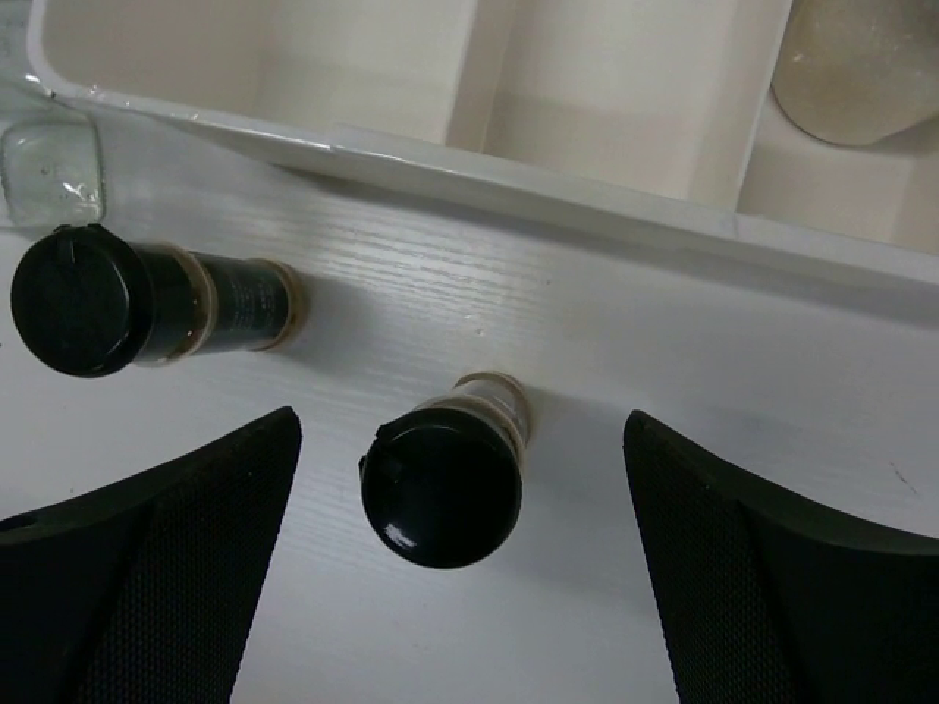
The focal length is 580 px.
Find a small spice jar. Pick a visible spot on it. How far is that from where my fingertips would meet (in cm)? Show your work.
Where the fingertips would meet: pixel (459, 421), depth ~ 14.9 cm
Small spice jar: pixel (103, 304), depth ~ 14.8 cm
Forward = object depth - fingertip depth = 14.8 - 14.9 = -0.1 cm
Right of the fingertips ~ -9.3 cm
Down from the fingertips ~ -3.0 cm
Straight-line distance = sqrt(forward**2 + right**2 + down**2) = sqrt((-0.1)**2 + (-9.3)**2 + (-3.0)**2) = 9.8 cm
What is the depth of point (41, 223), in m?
0.264
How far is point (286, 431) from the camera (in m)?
0.139
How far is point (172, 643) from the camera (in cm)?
8.8
